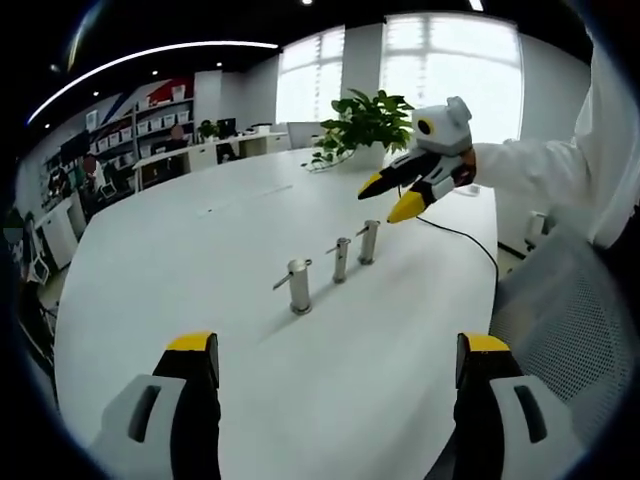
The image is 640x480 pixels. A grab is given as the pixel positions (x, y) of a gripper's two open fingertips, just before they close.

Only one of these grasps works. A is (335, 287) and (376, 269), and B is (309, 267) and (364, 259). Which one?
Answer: B

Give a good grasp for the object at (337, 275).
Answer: [[331, 253], [346, 271]]

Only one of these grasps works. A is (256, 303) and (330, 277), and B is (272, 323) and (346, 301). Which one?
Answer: A

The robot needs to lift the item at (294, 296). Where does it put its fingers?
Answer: [[285, 271], [313, 306]]

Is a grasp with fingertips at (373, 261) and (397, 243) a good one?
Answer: No

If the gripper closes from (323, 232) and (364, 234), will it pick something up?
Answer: No

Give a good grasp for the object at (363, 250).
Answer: [[349, 242], [384, 241]]

